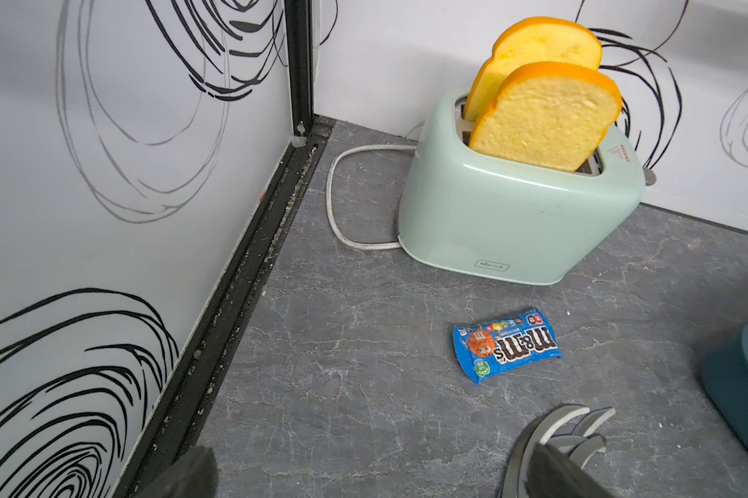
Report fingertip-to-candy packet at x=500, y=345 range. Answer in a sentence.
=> The candy packet at x=500, y=345 sits 0.327 m from the gripper's fingertips.
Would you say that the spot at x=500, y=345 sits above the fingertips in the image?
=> Yes.
